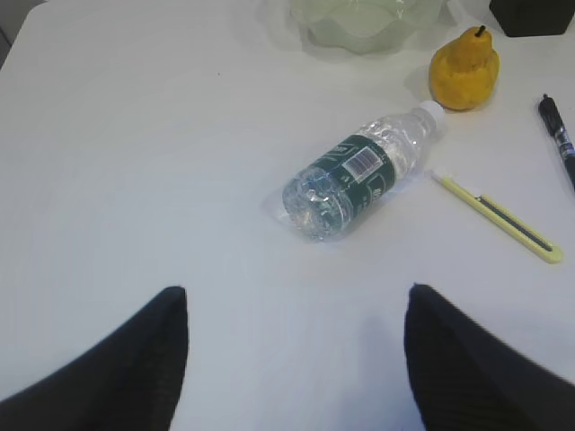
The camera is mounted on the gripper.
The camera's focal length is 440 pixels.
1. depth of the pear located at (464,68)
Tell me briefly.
Estimated at 434 millimetres.
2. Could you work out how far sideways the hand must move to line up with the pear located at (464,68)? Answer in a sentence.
My estimate is 168 millimetres right.
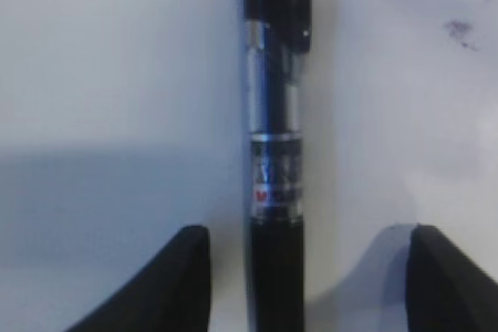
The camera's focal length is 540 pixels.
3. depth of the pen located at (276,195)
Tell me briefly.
Estimated at 108 millimetres.
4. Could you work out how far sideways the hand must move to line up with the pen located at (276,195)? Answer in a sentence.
My estimate is 7 millimetres left.
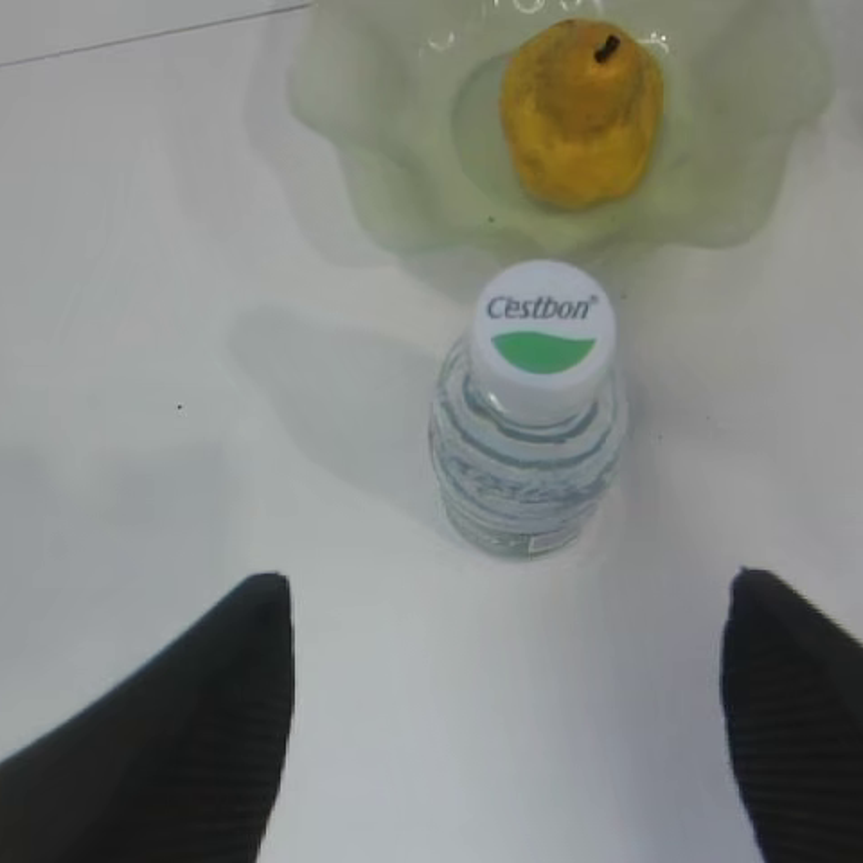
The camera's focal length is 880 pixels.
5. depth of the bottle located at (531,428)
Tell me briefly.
Estimated at 203 millimetres.
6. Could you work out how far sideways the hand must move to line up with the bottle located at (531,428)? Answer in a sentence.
My estimate is 6 millimetres right.
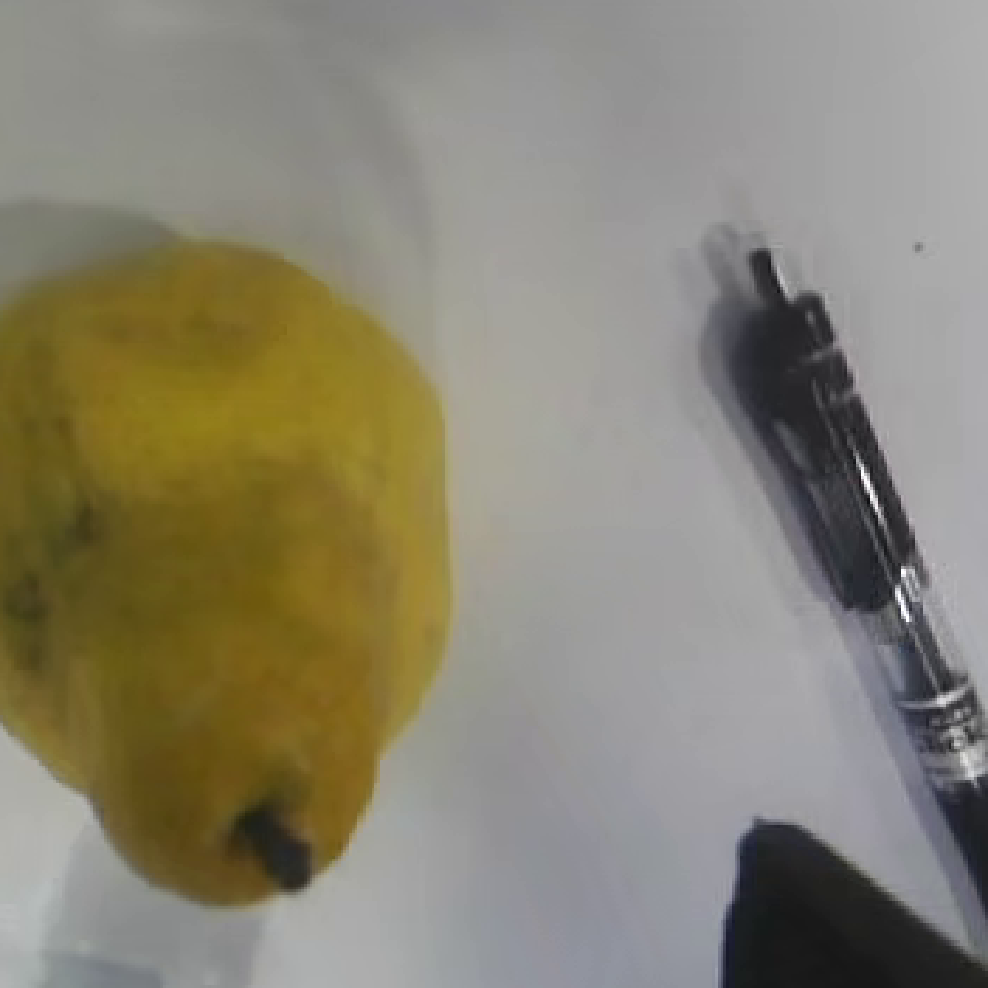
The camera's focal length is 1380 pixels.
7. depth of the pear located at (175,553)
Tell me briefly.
Estimated at 137 millimetres.
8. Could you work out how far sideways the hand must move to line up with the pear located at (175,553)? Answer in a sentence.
My estimate is 18 millimetres left.
